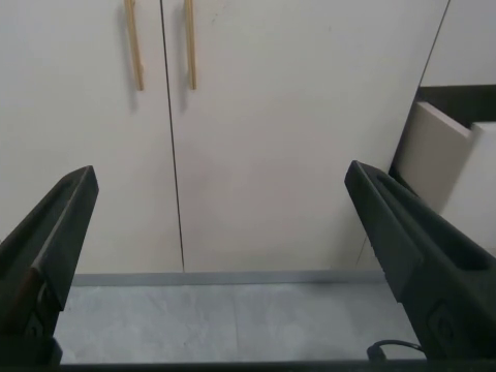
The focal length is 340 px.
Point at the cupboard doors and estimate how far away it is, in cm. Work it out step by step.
Pixel: (178, 123)
Edges: (174, 135), (400, 135)
Size in the image = 400 − 174 = 226 px
Real size ≈ 36.9 cm
Distance = focal length × real size ÷ size in the image = 340 × 36.9 ÷ 226 = 55.5 cm
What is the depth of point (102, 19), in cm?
44.8
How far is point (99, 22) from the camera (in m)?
0.450
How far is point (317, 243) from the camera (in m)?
0.698
